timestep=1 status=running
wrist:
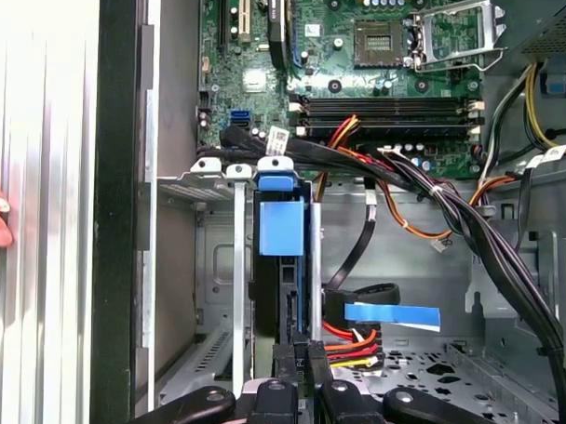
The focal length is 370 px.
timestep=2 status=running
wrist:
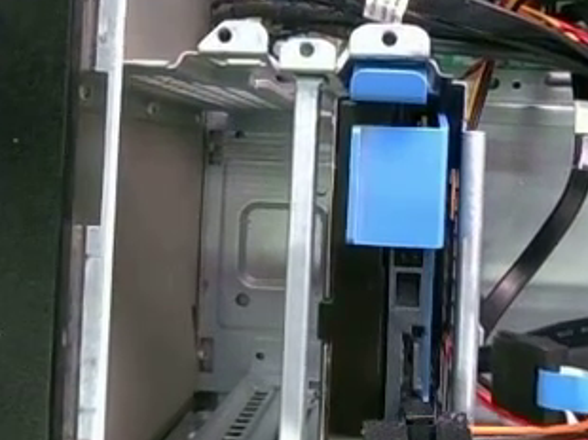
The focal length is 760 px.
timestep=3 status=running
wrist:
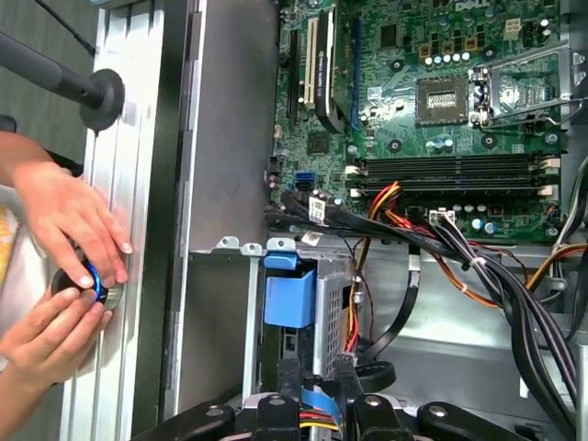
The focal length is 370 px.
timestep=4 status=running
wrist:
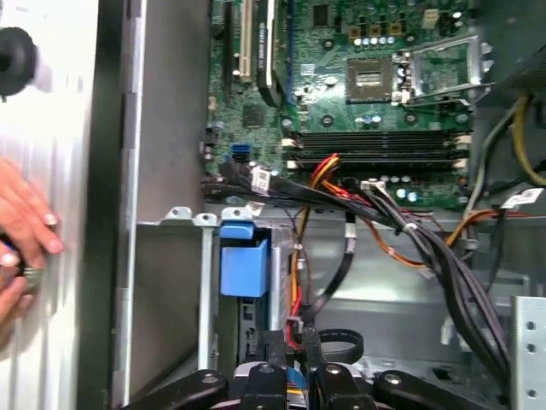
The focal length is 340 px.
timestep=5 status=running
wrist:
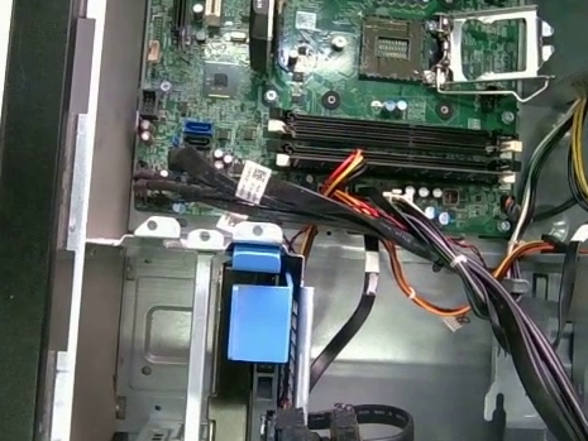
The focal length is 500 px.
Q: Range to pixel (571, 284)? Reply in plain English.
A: It's roughly 25.4 cm from the lens.
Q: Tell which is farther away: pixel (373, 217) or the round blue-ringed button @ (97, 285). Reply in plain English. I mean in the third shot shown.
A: I'd go with the round blue-ringed button @ (97, 285).
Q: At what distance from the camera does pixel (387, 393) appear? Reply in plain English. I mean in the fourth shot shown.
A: About 10.1 cm.
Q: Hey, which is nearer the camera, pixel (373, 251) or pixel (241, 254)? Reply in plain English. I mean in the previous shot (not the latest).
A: I'd say pixel (241, 254).
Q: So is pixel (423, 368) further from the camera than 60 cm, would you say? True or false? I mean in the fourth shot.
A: False.
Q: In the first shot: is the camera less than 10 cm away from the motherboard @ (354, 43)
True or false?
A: False.
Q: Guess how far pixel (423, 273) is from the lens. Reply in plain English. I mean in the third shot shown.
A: I'd estimate 32.2 cm.
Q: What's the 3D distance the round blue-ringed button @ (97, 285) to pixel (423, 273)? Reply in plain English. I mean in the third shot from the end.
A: approx 35.3 cm
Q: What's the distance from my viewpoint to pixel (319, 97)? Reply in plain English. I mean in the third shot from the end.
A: That's 27.9 cm.
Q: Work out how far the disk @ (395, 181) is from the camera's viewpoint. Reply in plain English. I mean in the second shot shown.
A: I'd estimate 16.2 cm.
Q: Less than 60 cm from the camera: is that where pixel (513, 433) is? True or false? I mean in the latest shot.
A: True.
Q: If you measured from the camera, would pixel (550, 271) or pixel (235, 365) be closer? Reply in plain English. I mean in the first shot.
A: It looks like pixel (235, 365) is nearer.
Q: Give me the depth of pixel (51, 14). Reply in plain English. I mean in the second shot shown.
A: 15.4 cm.
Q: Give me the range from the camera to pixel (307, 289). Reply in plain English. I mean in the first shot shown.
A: Its depth is about 19.0 cm.
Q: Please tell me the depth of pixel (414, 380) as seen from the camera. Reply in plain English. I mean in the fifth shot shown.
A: Maybe 33.4 cm.
